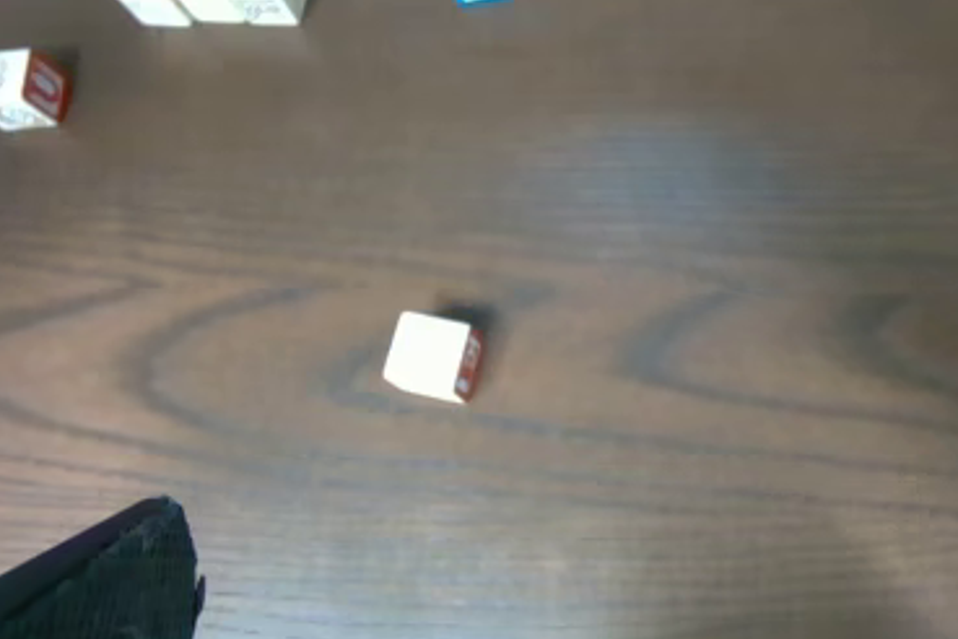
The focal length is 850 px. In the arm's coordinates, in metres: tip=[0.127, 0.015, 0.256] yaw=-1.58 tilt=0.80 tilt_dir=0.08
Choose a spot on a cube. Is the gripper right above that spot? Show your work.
Cube: pixel (432, 364)
Going straight down, the gripper lands at: (648, 573)
Error right in the image ~ -0.088 m
Error up in the image ~ 0.081 m
Image right, in the arm's axes = (cos(yaw), sin(yaw)) = (cos(-1.58), sin(-1.58)) = (-0.009, -1.000)
Image up, in the arm's axes = (-sin(yaw), cos(yaw)) = (1.000, -0.009)
Move = error right * image right + error up * image up = -0.088 * (-0.009, -1.000) + 0.081 * (1.000, -0.009) = (0.082, 0.087) m
Target = tip + move = (0.127, 0.015) + (0.082, 0.087) = (0.209, 0.102) m
Distance to move = sqrt(0.082**2 + 0.087**2) = 0.120 m
Lined up (within 0.02 m)? 0.120 >= 0.02, so no
